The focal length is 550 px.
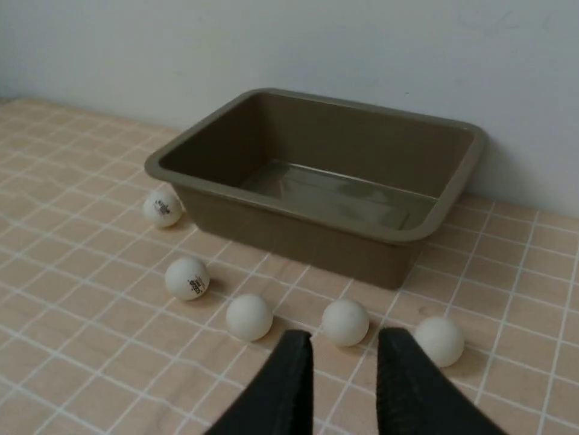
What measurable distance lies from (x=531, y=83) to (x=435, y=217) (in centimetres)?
20.1

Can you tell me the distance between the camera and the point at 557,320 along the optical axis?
1.560 feet

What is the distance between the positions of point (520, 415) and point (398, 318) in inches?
5.08

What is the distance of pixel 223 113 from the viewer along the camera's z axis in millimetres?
650

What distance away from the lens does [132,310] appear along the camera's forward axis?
1.709 feet

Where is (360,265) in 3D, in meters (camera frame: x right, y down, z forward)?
(0.066, 0.045, 0.505)

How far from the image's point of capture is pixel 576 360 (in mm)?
440

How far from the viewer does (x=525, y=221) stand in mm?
595

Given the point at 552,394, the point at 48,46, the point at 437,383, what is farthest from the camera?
the point at 48,46

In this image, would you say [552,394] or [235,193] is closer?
[552,394]

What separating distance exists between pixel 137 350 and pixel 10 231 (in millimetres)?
256

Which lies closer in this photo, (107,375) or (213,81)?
(107,375)

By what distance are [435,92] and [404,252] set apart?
22.7cm

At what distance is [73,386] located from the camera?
45.5cm

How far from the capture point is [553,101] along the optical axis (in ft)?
1.78

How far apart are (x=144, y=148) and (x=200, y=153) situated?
19.0cm

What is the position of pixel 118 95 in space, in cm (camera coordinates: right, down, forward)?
(-25.7, -18.4, 85.4)

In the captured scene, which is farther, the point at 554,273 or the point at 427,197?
the point at 427,197

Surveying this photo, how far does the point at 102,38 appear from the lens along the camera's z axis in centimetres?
80.1

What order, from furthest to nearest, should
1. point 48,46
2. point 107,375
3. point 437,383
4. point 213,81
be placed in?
point 48,46
point 213,81
point 107,375
point 437,383

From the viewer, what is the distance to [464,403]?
0.270ft

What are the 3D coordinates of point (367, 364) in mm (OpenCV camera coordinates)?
(65, 122, 451)

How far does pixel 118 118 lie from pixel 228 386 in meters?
0.55
